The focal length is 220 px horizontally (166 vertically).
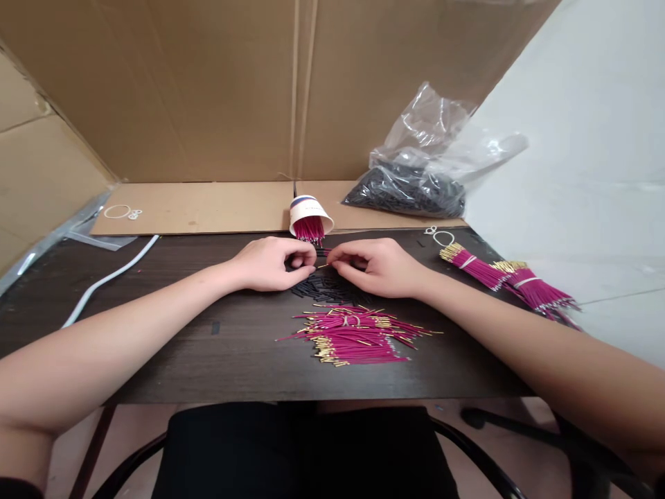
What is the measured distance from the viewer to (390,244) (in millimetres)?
300

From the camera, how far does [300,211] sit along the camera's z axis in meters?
0.365

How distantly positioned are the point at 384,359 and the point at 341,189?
16.72 inches

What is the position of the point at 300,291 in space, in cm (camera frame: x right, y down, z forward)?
(-4.9, 8.1, 31.7)

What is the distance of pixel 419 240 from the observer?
17.68 inches

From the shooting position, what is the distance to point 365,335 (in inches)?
11.07

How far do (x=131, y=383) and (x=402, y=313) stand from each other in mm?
341

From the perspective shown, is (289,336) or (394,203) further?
(394,203)

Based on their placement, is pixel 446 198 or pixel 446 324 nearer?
pixel 446 324

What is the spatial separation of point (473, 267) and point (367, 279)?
0.197m

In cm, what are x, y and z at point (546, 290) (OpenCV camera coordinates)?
(28.5, 7.4, 36.2)

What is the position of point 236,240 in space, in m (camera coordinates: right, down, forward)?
(-0.172, -0.022, 0.369)

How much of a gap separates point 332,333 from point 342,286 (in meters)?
0.088

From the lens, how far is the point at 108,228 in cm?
32.4

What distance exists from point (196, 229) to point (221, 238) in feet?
0.171

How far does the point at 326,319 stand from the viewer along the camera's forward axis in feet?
0.920

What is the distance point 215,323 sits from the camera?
263 millimetres

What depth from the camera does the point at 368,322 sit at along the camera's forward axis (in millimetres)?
290

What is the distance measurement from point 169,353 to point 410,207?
472 mm

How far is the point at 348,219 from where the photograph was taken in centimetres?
45.3

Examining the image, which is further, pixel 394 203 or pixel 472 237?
pixel 472 237
